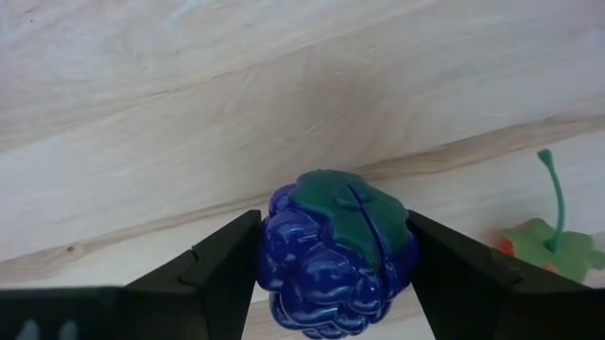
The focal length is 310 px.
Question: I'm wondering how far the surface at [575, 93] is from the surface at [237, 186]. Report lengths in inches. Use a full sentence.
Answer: The vector from the surface at [237, 186] to the surface at [575, 93] has a length of 5 inches.

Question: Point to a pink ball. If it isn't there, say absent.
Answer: absent

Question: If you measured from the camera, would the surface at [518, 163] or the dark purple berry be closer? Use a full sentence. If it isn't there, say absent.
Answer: Of the surface at [518, 163] and the dark purple berry, the camera is closer to the dark purple berry.

